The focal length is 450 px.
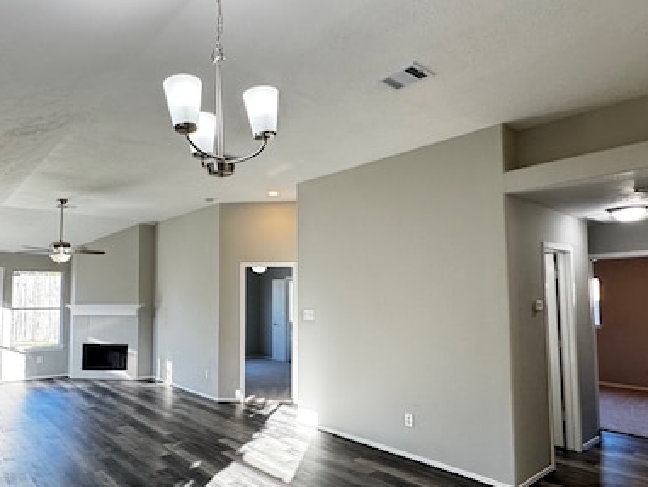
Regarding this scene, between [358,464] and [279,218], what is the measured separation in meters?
3.62

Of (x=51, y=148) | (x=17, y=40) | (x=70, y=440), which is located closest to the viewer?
(x=17, y=40)

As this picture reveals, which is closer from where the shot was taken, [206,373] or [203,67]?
[203,67]

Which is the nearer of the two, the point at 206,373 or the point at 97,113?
the point at 97,113

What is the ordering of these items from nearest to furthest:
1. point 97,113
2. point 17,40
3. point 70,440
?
point 17,40 < point 97,113 < point 70,440

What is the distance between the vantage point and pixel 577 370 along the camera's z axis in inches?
191

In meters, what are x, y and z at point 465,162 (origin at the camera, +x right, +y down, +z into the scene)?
(1.16, -0.67, 4.08)

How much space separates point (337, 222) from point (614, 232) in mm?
3495

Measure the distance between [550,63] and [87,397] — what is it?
22.3ft

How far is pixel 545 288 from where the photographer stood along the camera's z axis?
4.36 meters

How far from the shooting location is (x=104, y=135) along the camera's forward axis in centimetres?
353

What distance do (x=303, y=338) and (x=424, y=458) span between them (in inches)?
72.5

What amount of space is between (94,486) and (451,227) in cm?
369

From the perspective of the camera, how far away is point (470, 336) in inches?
154

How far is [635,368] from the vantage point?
820cm

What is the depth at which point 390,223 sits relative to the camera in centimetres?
455

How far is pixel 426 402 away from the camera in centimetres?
414

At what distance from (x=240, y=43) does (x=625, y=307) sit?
8.47 m

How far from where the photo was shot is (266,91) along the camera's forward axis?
75.5 inches

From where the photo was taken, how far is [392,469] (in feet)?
13.0

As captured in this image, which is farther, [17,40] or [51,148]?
[51,148]

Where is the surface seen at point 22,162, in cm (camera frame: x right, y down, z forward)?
(-267, -71, 365)

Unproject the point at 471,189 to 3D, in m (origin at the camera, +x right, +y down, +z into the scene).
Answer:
(1.20, -0.43, 4.03)
